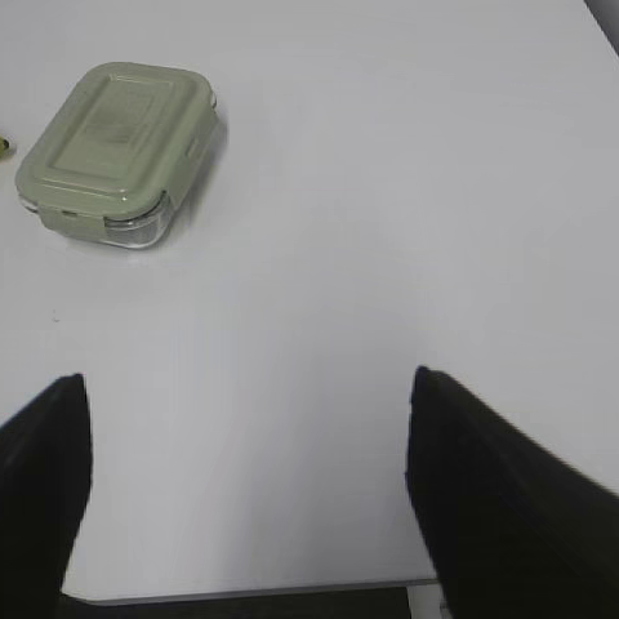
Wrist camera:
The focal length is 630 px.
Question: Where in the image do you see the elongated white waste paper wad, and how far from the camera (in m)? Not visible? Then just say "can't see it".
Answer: can't see it

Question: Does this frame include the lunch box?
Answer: Yes.

